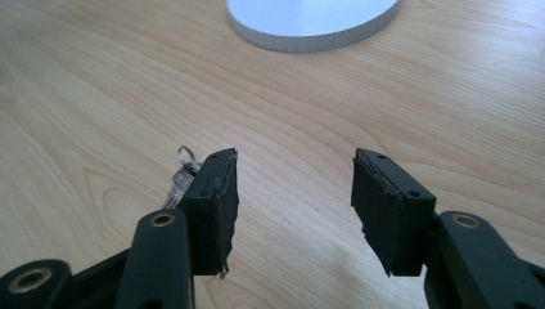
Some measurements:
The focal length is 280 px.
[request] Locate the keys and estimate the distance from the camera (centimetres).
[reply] (181,174), 18.6 cm
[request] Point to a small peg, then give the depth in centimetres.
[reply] I don't see a small peg.
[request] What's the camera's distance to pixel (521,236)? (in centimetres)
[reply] around 13.7 cm
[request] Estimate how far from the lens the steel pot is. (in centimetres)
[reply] I can't spot any steel pot.
